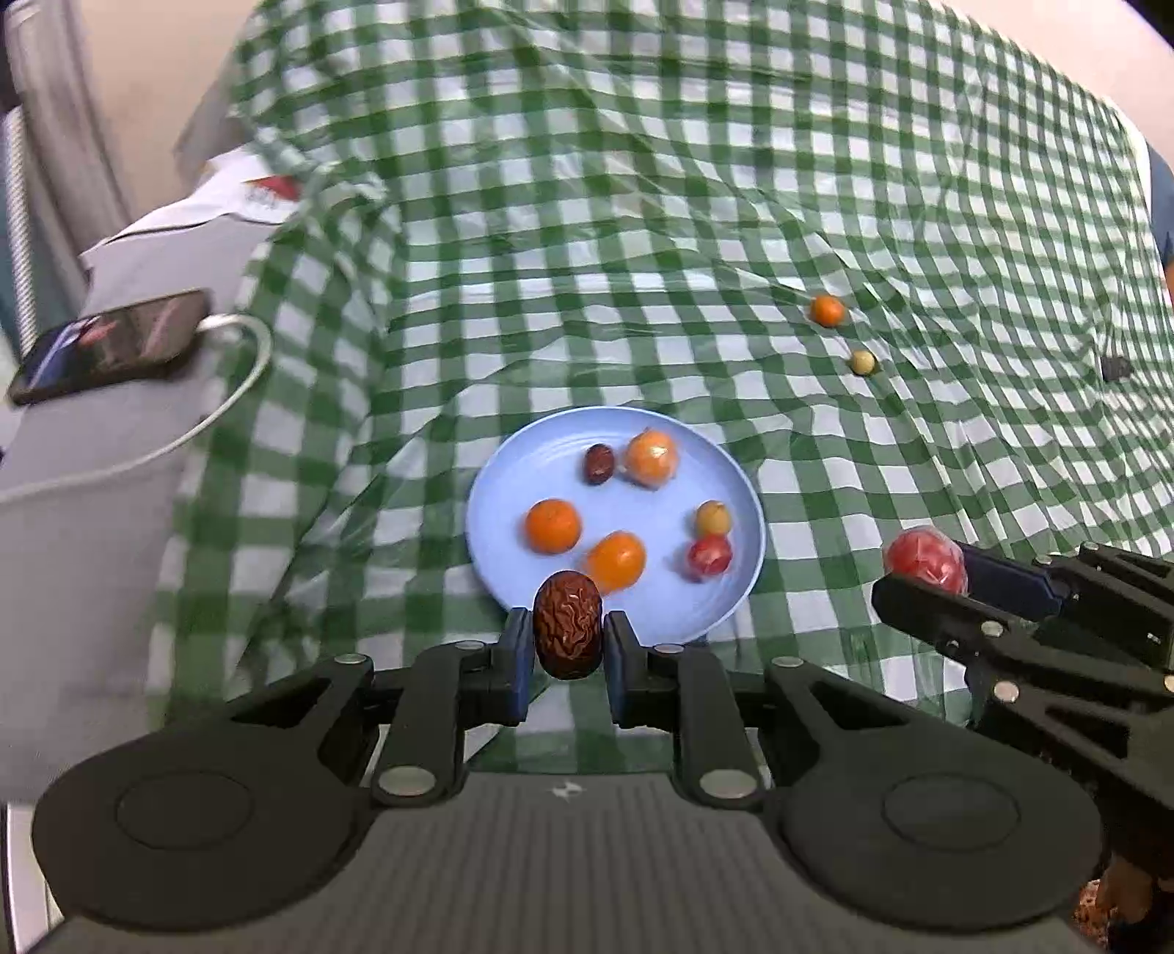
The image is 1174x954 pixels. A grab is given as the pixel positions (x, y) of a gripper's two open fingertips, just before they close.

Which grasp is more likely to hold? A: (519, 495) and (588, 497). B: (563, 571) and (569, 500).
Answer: B

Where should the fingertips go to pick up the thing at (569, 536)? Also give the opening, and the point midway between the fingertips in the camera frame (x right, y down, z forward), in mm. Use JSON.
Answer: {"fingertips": [[510, 534], [595, 533]], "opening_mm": 57, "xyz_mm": [-12, 30, 364]}

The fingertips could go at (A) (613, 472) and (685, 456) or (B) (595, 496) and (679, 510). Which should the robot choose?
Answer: A

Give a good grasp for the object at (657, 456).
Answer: [[610, 458], [690, 474]]

